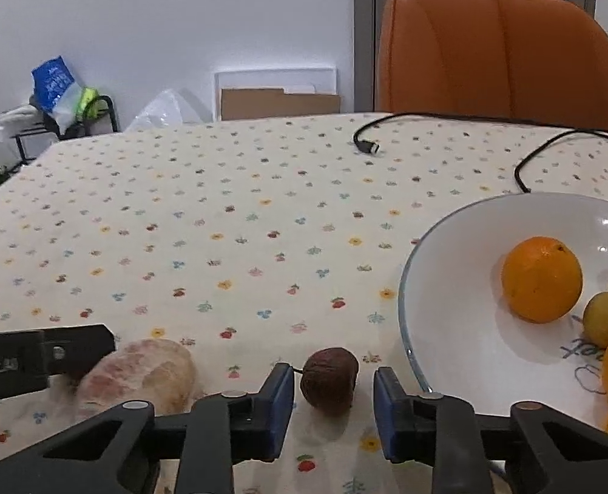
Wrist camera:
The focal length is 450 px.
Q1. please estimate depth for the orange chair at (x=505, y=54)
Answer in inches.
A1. 22.3

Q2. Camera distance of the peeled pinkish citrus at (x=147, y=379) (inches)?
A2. 6.7

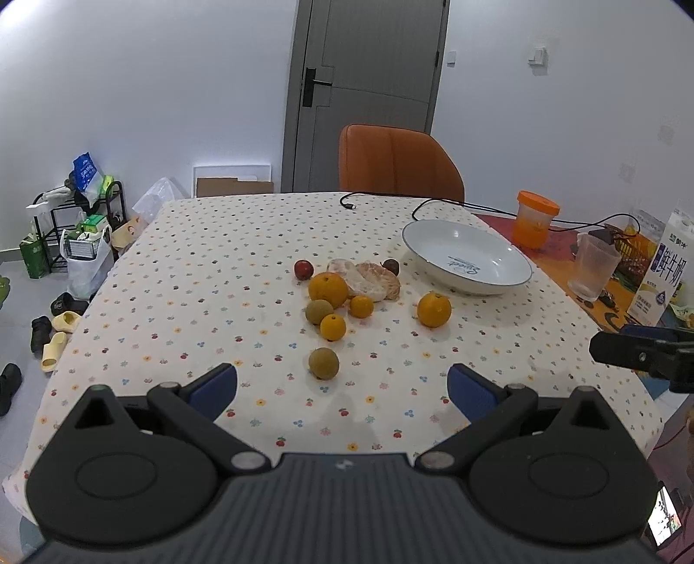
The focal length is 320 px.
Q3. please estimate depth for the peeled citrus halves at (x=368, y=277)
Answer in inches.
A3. 15.6

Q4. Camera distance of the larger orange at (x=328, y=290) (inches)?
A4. 13.2

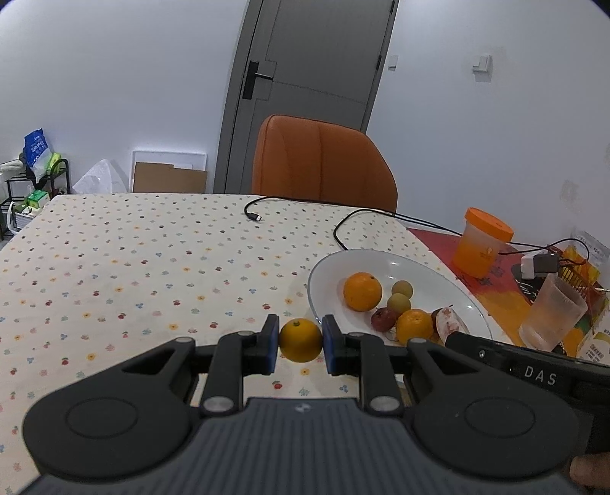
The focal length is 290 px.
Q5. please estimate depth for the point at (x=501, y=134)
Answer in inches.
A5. 29.9

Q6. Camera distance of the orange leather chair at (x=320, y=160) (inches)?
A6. 27.8

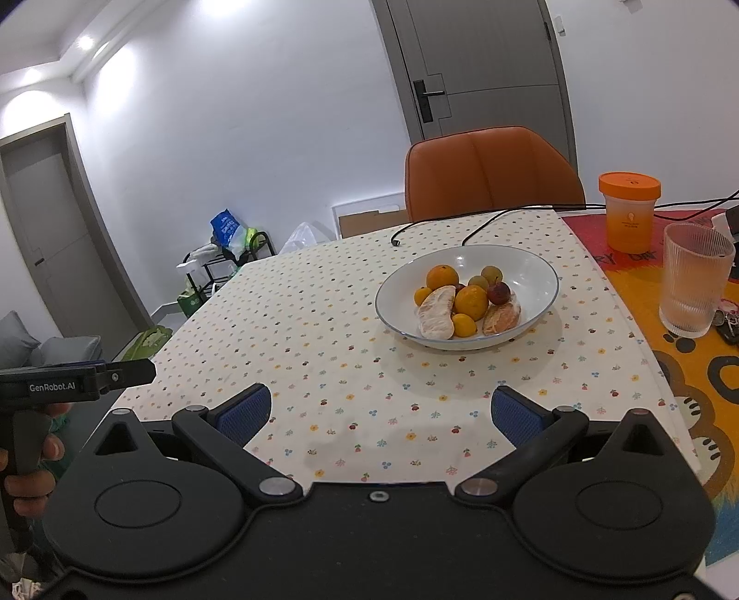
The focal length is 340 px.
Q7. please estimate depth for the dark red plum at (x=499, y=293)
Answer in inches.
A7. 13.3

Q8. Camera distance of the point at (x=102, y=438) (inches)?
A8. 2.4

